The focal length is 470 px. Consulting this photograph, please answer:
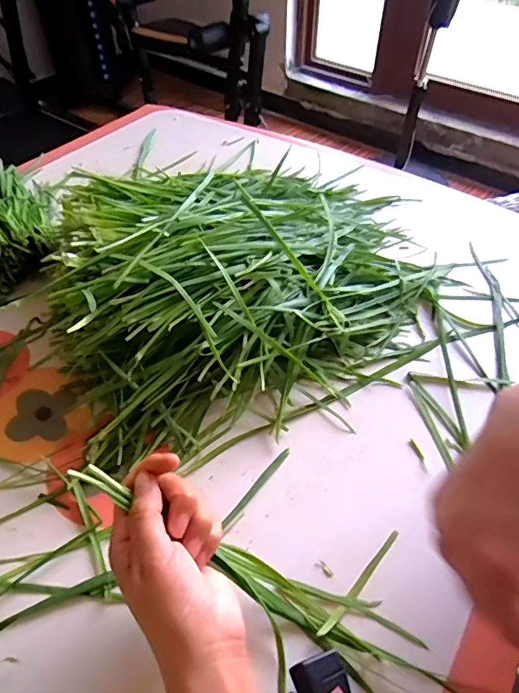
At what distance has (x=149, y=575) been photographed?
245 millimetres

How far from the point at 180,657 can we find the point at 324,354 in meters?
0.278

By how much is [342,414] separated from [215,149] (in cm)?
53.9

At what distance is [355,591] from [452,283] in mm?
352

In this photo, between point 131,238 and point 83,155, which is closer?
point 131,238

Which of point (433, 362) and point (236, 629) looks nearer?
point (236, 629)

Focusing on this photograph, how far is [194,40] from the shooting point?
6.174 ft

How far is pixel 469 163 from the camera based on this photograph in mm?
2388

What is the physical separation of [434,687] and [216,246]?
357mm

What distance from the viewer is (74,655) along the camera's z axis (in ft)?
0.949

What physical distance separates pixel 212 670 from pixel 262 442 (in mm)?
179

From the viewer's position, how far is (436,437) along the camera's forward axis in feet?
1.302

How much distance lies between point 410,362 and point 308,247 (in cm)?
15.3

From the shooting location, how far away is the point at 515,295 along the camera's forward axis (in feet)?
1.684

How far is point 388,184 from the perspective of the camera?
65.9cm

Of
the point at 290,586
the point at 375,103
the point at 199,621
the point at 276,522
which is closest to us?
the point at 199,621

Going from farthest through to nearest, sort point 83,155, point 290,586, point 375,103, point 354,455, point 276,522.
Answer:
point 375,103 → point 83,155 → point 354,455 → point 276,522 → point 290,586

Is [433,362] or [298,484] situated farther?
[433,362]

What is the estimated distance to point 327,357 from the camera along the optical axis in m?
0.446

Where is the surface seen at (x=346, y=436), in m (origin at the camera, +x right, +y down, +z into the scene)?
(0.074, 0.077, 0.395)

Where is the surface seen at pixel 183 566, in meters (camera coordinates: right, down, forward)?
(-0.041, 0.119, 0.251)

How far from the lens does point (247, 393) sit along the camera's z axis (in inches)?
15.83

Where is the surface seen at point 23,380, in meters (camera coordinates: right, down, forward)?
(-0.220, 0.032, 0.435)
